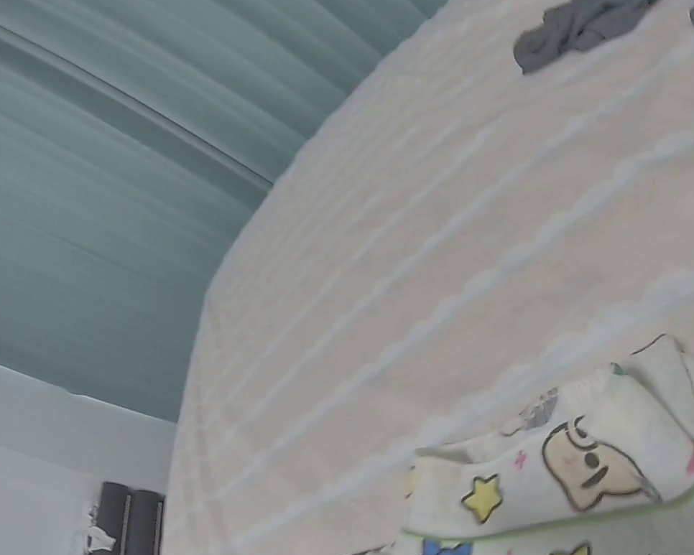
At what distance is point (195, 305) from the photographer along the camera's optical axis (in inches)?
70.78

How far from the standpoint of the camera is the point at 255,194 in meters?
1.501

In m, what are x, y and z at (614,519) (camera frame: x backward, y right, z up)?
(-0.079, 0.083, -0.074)

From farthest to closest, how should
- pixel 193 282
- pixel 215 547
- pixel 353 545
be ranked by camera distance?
1. pixel 193 282
2. pixel 215 547
3. pixel 353 545

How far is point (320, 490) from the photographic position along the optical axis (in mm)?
257

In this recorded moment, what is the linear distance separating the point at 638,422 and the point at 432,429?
0.442 ft

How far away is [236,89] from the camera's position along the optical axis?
4.184 ft

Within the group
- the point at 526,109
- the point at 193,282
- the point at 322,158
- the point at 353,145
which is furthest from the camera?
the point at 193,282

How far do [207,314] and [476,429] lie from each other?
3.488 feet

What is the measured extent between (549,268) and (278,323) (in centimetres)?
39.1

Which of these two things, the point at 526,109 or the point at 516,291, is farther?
the point at 526,109

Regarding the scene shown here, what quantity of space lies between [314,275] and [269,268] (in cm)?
24.9

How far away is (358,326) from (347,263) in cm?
10.5

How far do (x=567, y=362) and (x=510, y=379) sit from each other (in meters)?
0.032

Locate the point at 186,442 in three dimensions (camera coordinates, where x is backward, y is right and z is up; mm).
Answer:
(-726, -352, -317)

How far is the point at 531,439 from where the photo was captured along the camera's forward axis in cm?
12.7

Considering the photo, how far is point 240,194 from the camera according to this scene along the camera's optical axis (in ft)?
4.902

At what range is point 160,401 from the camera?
2153 mm

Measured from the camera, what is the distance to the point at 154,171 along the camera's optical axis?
4.623ft

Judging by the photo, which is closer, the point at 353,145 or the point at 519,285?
the point at 519,285

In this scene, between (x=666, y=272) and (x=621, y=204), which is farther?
(x=621, y=204)

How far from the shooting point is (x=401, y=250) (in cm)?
32.8

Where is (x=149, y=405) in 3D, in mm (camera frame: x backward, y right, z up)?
(-2157, -1242, -693)
